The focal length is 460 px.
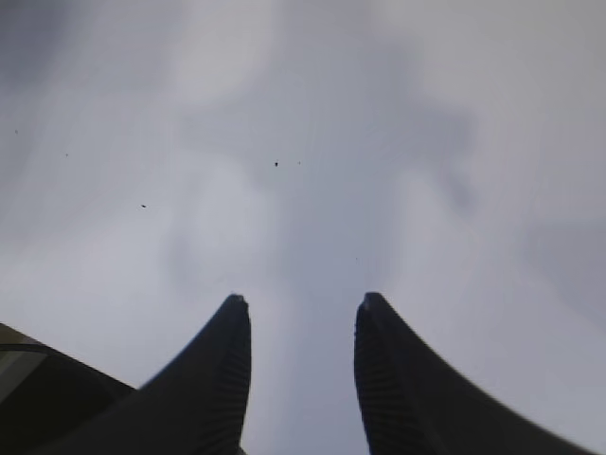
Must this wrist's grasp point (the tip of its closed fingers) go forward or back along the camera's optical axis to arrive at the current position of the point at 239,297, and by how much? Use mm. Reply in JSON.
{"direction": "forward", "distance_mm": 145}

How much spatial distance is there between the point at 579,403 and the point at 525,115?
0.522 feet

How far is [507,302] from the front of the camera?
0.843 ft

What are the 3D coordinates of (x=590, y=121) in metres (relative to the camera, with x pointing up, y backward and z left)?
(0.047, -0.252, -0.153)

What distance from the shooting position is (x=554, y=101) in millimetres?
253

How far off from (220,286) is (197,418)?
0.211 m

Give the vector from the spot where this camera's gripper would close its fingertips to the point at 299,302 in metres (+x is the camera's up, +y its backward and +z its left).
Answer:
(-0.029, -0.148, 0.002)

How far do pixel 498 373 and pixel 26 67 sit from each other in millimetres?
329

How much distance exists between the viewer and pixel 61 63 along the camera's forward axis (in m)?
0.283

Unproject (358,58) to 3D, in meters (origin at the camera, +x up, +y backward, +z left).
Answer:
(0.085, -0.264, -0.030)

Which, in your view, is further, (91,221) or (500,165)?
(91,221)

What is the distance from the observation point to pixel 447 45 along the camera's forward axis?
0.258m

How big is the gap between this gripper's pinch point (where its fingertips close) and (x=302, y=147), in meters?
0.159

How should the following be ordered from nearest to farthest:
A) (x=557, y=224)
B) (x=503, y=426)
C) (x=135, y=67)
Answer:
(x=503, y=426)
(x=557, y=224)
(x=135, y=67)

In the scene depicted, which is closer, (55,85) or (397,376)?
(397,376)

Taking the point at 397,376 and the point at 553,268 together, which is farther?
the point at 553,268

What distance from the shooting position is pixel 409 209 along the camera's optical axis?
262 mm

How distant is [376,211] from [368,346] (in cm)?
16.7

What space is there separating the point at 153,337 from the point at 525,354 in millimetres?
212

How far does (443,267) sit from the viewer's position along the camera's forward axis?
10.25 inches

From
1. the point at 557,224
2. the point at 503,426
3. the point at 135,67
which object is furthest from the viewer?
the point at 135,67

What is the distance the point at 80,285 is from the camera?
0.933 feet

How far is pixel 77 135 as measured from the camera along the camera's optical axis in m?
0.283

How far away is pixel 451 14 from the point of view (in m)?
0.258

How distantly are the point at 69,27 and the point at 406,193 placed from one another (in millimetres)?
224

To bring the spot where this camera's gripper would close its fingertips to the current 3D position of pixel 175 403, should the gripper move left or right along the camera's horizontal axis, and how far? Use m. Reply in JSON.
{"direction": "left", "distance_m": 0.019}

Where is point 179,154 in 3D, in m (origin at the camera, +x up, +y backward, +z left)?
(0.033, -0.276, 0.074)
